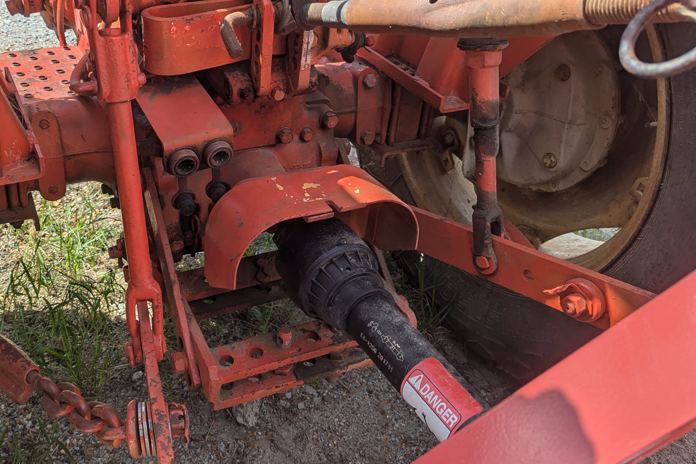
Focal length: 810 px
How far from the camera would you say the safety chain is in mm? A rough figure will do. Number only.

1065

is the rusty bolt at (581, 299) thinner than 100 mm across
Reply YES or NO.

YES.

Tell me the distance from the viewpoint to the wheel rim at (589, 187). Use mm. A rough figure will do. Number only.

1404

